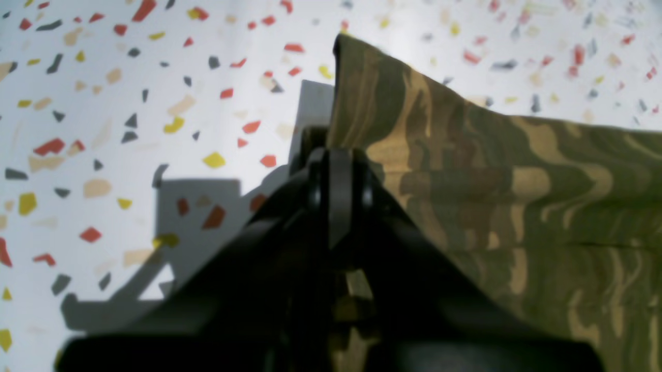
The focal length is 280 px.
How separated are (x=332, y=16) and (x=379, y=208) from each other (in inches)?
6.50

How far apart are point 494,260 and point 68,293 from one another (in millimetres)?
214

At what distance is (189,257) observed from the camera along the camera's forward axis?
0.449 ft

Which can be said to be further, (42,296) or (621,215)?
(621,215)

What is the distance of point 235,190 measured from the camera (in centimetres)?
14.9

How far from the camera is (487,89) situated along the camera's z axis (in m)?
0.18

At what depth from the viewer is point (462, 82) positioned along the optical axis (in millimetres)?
184

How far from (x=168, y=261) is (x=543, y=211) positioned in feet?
0.69

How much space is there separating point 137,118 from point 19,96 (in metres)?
0.06

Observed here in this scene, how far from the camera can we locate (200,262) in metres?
0.14

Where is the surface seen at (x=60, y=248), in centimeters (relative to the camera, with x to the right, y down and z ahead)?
(-13.0, 2.8, 13.0)

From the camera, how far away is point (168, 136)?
15.3 cm

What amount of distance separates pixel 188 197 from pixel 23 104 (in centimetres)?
10.4

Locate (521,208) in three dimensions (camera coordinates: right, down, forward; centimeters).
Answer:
(11.0, 1.1, 16.7)

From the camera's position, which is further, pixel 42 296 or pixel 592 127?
pixel 592 127

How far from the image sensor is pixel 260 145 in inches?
6.23

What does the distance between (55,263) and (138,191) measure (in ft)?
0.15

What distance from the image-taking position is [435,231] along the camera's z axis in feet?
0.51

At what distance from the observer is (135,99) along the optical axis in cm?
15.7

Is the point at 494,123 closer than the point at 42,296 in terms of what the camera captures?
No

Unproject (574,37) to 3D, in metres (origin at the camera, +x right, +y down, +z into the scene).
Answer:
(0.174, -0.111, 0.203)
